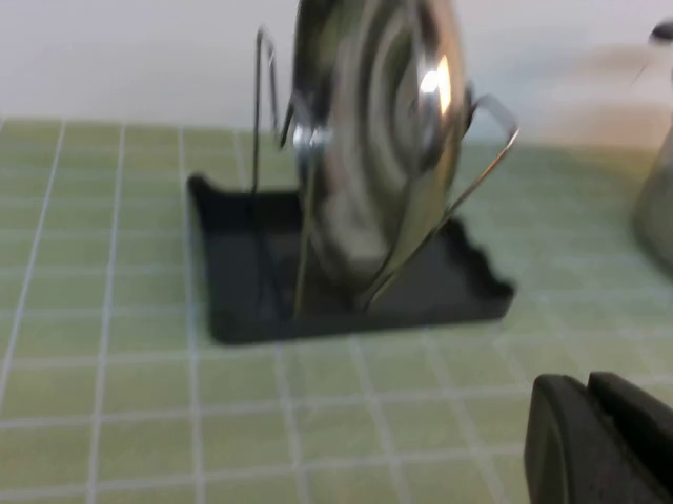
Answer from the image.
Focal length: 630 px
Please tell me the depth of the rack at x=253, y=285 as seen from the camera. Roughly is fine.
about 44cm
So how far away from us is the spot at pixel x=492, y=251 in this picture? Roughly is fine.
about 51cm
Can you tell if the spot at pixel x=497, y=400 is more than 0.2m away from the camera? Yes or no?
yes
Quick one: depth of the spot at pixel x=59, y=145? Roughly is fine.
about 55cm
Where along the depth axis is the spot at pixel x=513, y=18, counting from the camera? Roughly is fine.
about 59cm
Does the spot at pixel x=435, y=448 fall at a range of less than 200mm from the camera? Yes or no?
no
